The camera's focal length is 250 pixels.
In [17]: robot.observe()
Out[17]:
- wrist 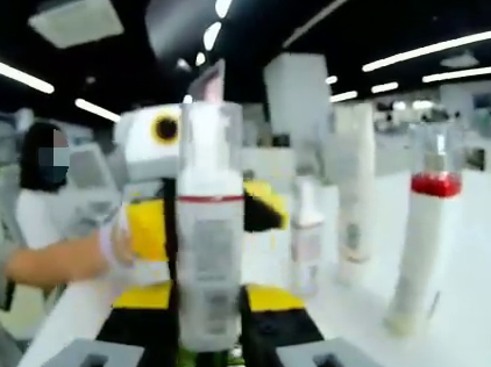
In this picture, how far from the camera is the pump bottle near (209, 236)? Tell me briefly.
9.6 cm or so.
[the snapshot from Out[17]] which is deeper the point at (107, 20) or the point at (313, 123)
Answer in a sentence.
The point at (313, 123) is deeper.
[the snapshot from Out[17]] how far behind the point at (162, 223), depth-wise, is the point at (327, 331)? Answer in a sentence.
That's about 7.1 cm.
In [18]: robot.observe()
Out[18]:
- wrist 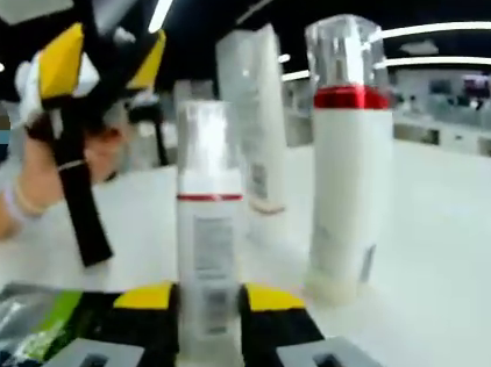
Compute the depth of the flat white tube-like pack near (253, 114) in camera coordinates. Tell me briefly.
Depth: 19.9 cm.
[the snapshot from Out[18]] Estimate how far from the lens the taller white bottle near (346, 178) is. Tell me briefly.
Approximately 12.1 cm.
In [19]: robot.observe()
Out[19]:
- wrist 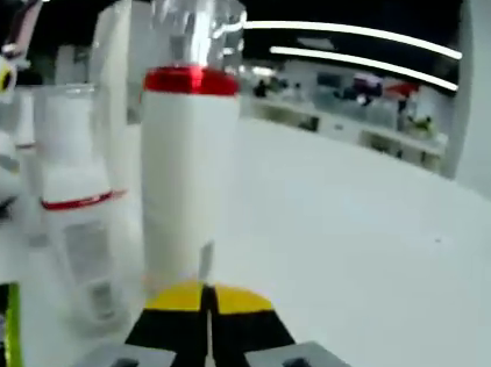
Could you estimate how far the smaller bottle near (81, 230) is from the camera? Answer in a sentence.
It's 7.3 cm away.
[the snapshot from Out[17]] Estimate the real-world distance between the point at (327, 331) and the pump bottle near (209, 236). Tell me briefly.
Roughly 16.3 cm in a straight line.
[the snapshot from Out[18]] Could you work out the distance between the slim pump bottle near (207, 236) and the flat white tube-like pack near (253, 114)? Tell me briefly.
13.1 cm or so.
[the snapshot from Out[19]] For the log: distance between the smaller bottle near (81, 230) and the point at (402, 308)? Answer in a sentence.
I'd say 21.2 cm.
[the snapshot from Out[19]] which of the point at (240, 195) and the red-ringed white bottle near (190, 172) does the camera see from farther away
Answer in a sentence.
That would be the point at (240, 195).
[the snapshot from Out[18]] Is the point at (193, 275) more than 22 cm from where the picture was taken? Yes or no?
No.
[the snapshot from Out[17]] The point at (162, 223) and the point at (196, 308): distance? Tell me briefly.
approx 4.3 cm
